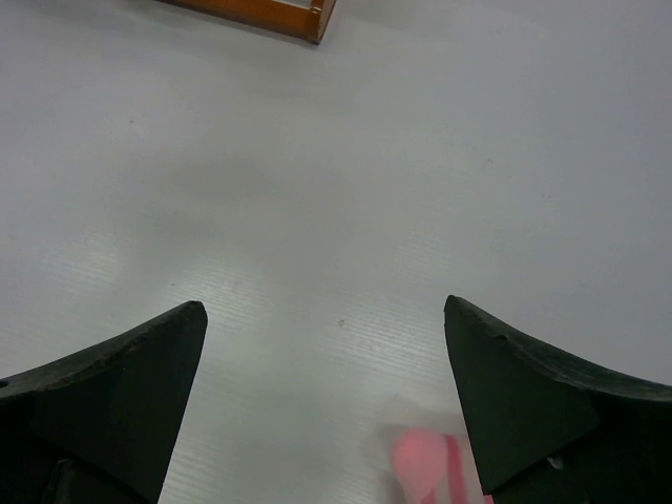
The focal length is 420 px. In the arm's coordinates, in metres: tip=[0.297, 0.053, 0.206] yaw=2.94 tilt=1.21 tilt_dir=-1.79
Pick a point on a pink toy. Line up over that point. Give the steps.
Pink toy: at (433, 464)
Spot straight below the gripper: (323, 357)
Error right in the image ~ 0.069 m
Error up in the image ~ -0.071 m
Image right, in the arm's axes = (cos(yaw), sin(yaw)) = (cos(2.94), sin(2.94)) = (-0.980, 0.200)
Image up, in the arm's axes = (-sin(yaw), cos(yaw)) = (-0.200, -0.980)
Move = error right * image right + error up * image up = 0.069 * (-0.980, 0.200) + (-0.071) * (-0.200, -0.980) = (-0.053, 0.083) m
Goal = tip + move = (0.297, 0.053) + (-0.053, 0.083) = (0.244, 0.136) m
Distance to move = sqrt((-0.053)**2 + 0.083**2) = 0.098 m
Lined up before moving (within 0.02 m)? 0.098 >= 0.02, so no
